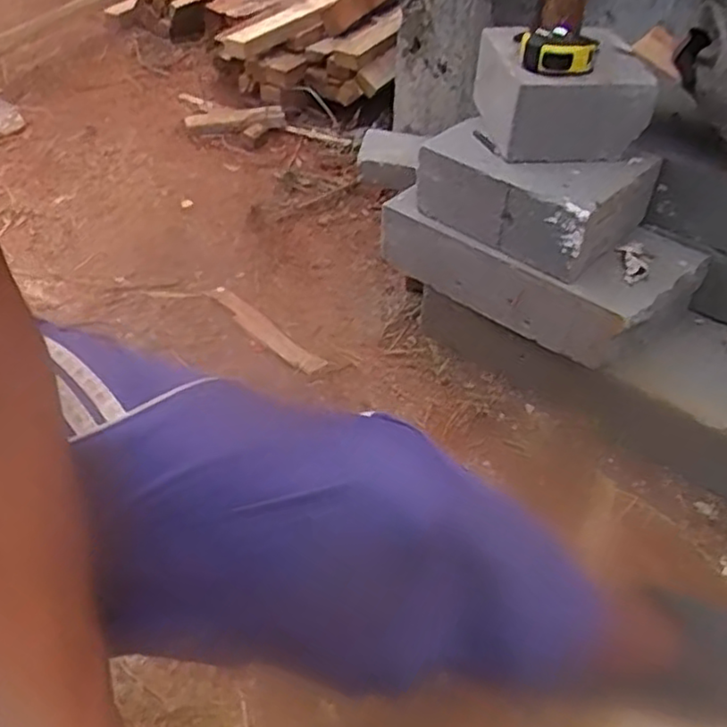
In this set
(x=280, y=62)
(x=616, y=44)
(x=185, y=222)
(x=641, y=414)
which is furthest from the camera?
(x=280, y=62)

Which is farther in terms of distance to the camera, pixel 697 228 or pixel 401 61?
pixel 401 61

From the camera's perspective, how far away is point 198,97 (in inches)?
68.84

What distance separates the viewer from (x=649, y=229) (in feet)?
3.391

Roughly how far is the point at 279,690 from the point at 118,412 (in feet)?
1.584

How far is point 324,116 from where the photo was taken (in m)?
1.703

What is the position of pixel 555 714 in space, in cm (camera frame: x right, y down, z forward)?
(18.6, 34.1, 67.7)

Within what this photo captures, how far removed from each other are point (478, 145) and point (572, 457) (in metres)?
0.456

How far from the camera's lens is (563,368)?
957 millimetres

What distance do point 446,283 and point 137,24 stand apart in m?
1.630

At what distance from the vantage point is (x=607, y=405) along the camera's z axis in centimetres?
94.2

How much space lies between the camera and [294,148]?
1632 mm

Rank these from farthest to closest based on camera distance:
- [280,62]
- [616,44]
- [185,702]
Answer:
[280,62]
[616,44]
[185,702]

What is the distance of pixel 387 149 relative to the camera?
1.483m

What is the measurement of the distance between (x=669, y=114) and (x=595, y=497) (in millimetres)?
589

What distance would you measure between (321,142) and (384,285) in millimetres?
583

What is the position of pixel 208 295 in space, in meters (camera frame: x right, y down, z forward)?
(-0.265, -0.117, 1.191)

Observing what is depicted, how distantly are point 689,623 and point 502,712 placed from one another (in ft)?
0.797

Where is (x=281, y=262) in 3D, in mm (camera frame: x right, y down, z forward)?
(-146, -181, 1243)

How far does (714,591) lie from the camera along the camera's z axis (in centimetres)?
81.7

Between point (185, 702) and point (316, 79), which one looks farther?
point (316, 79)

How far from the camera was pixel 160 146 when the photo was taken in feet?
5.352

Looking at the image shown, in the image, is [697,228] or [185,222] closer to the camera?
[697,228]
